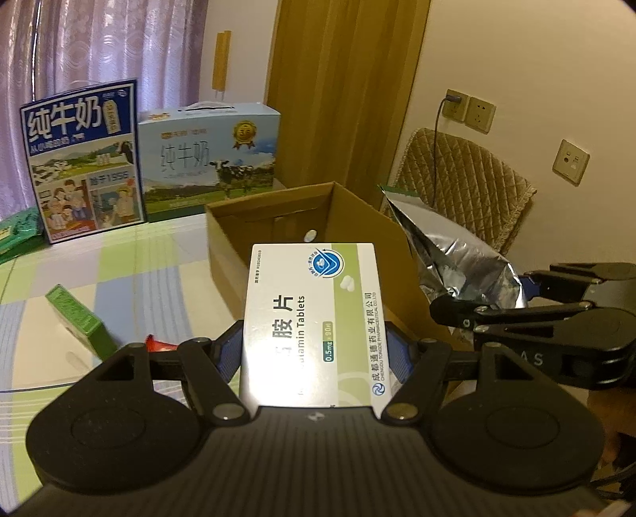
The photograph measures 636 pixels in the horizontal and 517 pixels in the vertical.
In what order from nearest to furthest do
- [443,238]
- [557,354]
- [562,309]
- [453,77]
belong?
[557,354], [562,309], [443,238], [453,77]

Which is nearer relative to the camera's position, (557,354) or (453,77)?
(557,354)

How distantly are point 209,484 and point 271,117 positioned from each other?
22.87 inches

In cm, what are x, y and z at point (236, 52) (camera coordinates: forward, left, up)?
(73.0, 24.4, 61.7)

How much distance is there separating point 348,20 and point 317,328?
2.581ft

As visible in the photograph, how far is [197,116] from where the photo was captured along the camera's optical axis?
1.494 ft

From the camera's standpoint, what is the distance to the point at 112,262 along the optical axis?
41.8cm

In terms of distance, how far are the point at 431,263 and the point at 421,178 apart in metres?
0.735

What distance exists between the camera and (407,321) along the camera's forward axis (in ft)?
1.344

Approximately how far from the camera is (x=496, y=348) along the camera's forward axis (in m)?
0.083

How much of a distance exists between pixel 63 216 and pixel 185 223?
25.7 cm

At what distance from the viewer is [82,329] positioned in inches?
9.93

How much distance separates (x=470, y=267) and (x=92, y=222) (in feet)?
1.960

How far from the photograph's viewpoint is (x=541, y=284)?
0.544 ft

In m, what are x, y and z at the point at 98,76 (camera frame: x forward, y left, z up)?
(0.875, 0.980, 0.798)

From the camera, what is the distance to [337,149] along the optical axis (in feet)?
2.741

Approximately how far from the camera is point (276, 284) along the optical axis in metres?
0.151

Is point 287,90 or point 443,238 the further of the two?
point 287,90

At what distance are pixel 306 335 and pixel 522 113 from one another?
0.804 metres

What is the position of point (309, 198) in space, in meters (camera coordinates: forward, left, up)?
(0.449, 0.010, 0.087)

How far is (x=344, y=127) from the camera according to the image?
2.628ft

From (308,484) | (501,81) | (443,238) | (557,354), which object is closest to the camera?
(308,484)

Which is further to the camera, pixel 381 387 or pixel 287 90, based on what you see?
pixel 287 90
